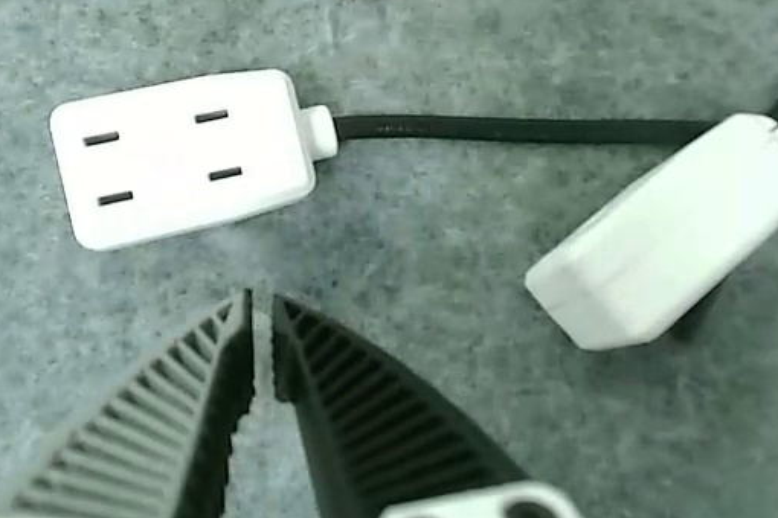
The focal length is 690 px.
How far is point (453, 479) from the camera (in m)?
0.08
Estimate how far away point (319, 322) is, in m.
0.12
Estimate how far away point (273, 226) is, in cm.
15.6
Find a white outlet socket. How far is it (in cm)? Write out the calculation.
Position in the image: (180, 157)
Opposite edges: (63, 182), (331, 122)
Size in the image = √((331 - 63)² + (182 - 122)²) = 275 px
Physical size ≈ 5.6 cm
Distance from the camera = focal length · physical size / size in the image = 690 · 5.6 / 275 = 14.1 cm
